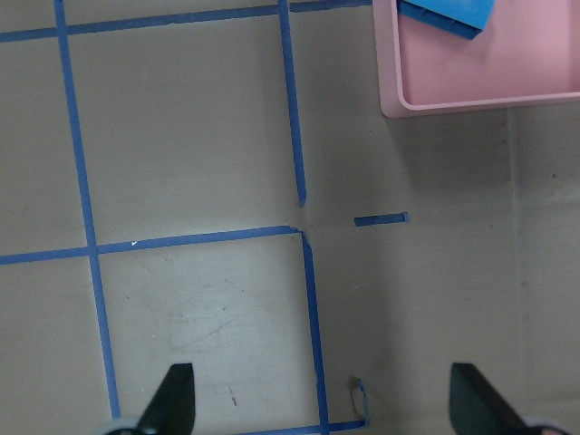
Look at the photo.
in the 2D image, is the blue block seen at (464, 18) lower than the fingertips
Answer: No
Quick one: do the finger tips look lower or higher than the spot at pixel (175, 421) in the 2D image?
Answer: Higher
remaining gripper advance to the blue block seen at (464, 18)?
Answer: 0.294 m
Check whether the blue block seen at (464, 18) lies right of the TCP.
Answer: Yes
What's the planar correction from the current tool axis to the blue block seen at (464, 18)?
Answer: Right: 0.164 m, up: 0.234 m
